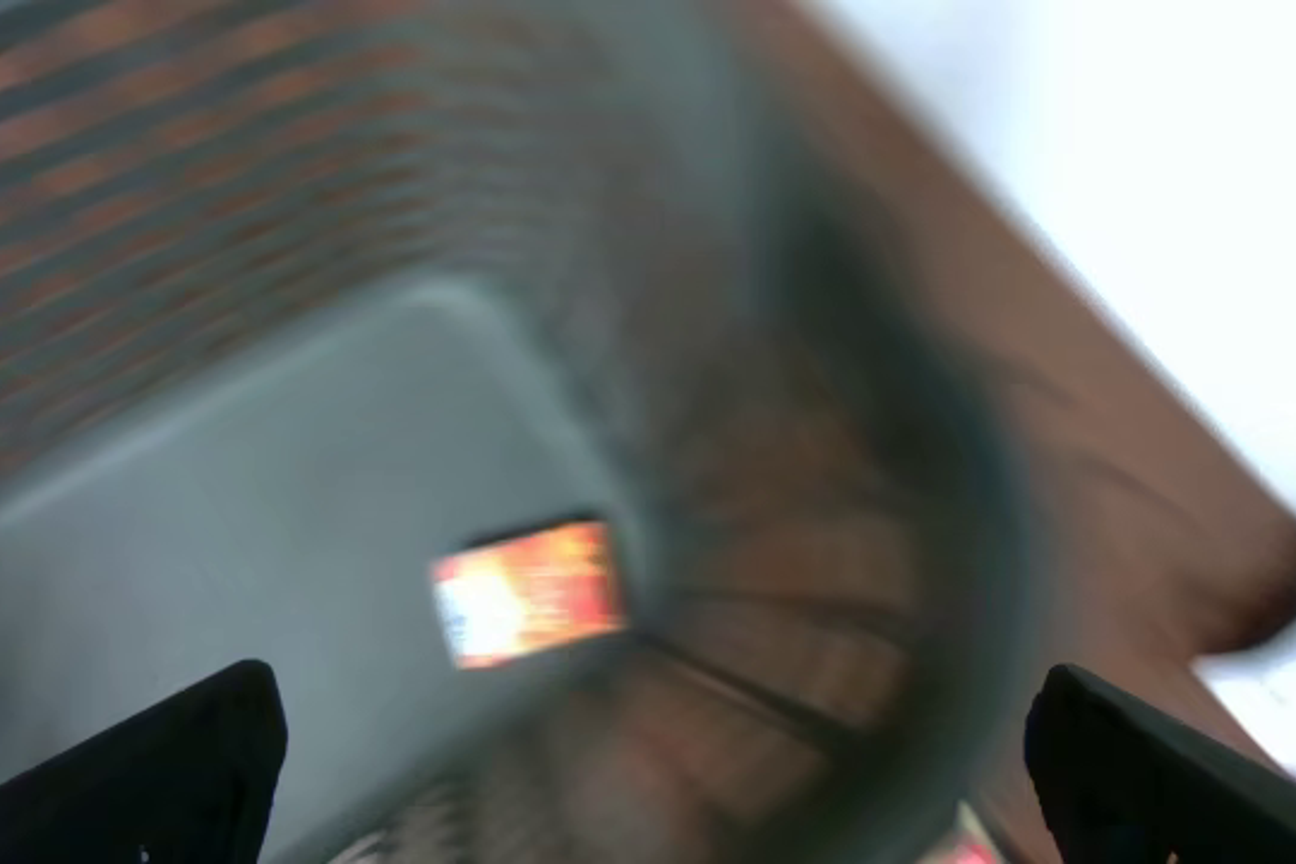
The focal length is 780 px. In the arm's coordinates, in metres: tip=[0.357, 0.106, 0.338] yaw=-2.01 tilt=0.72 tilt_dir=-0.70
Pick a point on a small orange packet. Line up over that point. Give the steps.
Small orange packet: pixel (526, 596)
Where the gripper would land: (514, 641)
Gap right in the picture ≈ 0.005 m
Gap up in the picture ≈ 0.022 m
Picture right, in the arm's axes = (cos(yaw), sin(yaw)) = (cos(-2.01), sin(-2.01)) = (-0.425, -0.905)
Picture up, in the arm's axes = (-sin(yaw), cos(yaw)) = (0.905, -0.425)
Move = gap right × picture right + gap up × picture up = 0.005 × (-0.425, -0.905) + 0.022 × (0.905, -0.425) = (0.018, -0.014) m
Target = tip + move = (0.357, 0.106) + (0.018, -0.014) = (0.375, 0.092) m
Length of the move = √(0.018² + (-0.014)²) = 0.023 m
Already lined up (within 0.02 m)? 0.023 ≥ 0.02, so no
